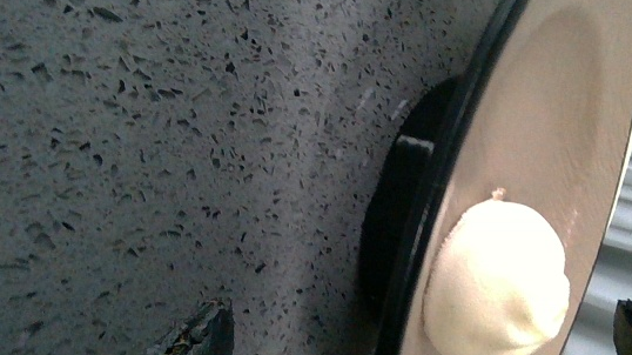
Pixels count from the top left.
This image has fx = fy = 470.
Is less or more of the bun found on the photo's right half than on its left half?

More

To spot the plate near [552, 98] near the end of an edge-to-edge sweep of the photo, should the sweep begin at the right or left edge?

Left

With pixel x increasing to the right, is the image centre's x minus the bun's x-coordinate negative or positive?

Negative

